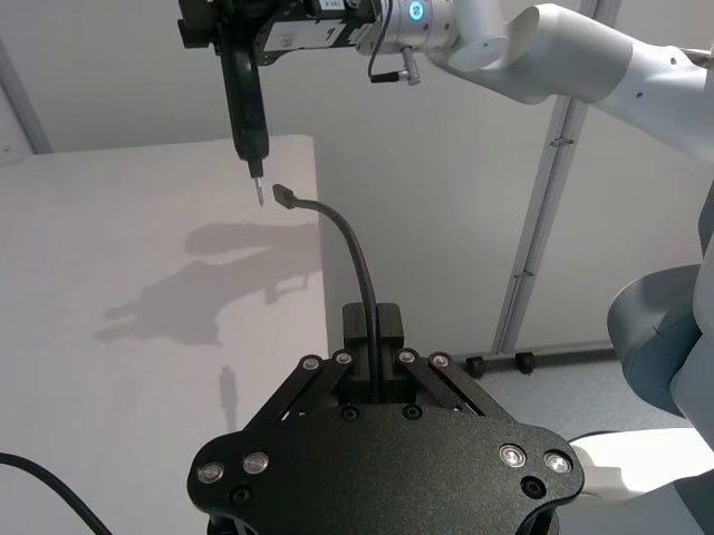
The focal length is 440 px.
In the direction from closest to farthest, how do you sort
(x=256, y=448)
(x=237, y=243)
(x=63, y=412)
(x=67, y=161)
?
(x=256, y=448) → (x=63, y=412) → (x=237, y=243) → (x=67, y=161)

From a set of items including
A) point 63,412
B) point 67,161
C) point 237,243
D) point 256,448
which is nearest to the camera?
point 256,448

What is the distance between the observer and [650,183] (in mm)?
862

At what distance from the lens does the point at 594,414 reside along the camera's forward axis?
106.2cm

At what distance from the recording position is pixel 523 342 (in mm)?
1091

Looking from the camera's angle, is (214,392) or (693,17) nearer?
(214,392)

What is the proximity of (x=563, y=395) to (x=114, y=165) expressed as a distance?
3.646ft

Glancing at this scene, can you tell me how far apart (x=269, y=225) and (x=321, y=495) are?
0.471 m

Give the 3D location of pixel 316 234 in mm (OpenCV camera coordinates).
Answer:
(-47, -41, 523)

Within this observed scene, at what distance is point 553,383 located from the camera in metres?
1.128

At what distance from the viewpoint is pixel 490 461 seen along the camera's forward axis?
4.05 inches

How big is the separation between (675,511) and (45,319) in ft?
2.459

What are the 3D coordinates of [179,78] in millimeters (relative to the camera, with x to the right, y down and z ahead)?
(-296, -319, 728)

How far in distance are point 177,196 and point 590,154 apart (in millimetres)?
733

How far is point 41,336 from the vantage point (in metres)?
0.422

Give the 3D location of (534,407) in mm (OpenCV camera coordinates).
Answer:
(440, 340, 1074)

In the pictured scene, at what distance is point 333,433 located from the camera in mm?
112

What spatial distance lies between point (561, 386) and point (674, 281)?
80.3 centimetres

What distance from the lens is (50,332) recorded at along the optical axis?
42.5cm

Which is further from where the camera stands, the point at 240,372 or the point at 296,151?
the point at 296,151

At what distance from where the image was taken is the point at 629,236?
931mm

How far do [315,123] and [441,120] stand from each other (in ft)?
0.723

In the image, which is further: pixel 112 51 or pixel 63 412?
pixel 112 51
